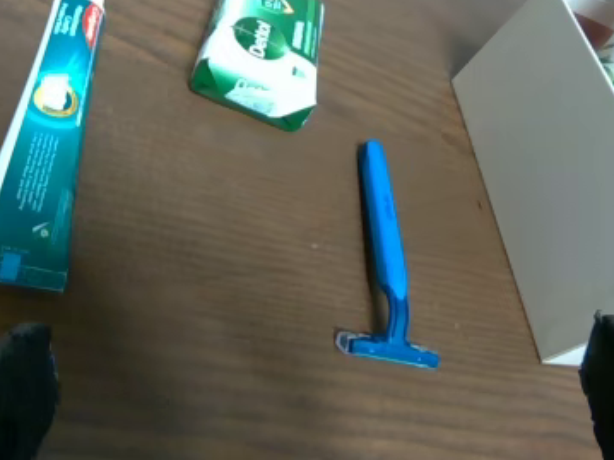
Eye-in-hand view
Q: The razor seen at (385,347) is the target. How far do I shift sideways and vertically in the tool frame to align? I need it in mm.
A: right: 30mm, then down: 92mm
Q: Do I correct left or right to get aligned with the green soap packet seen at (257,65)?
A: left
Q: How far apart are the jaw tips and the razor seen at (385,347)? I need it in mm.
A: 133mm
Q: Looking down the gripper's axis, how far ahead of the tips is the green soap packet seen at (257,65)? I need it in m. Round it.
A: 0.18m
